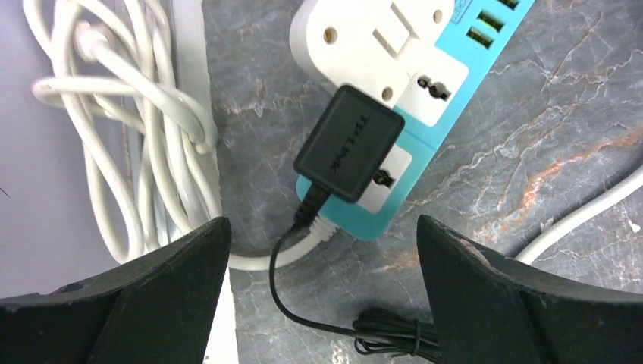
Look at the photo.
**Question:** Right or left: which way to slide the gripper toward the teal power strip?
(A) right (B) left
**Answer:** A

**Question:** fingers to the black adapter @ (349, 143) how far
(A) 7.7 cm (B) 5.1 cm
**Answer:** B

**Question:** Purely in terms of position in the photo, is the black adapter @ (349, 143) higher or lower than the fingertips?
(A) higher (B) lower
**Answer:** A

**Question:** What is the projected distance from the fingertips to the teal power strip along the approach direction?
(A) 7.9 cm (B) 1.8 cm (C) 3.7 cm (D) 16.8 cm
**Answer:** A

